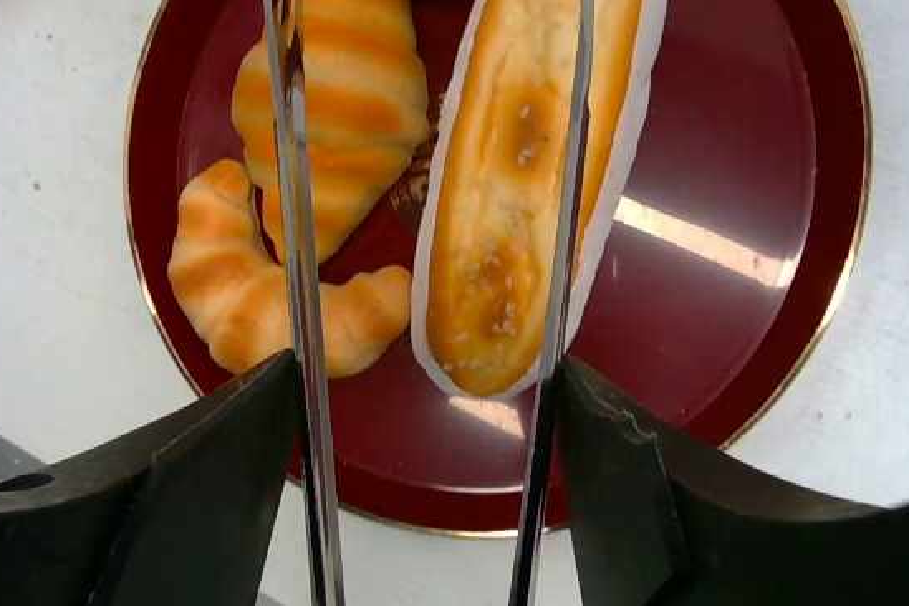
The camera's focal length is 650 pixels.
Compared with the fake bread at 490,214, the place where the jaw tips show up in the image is lower.
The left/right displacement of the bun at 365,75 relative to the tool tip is 2.8 cm left.
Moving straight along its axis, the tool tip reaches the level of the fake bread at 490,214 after 9.2 cm.
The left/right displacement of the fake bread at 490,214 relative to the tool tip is 2.0 cm right.
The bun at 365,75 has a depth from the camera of 24.6 cm.
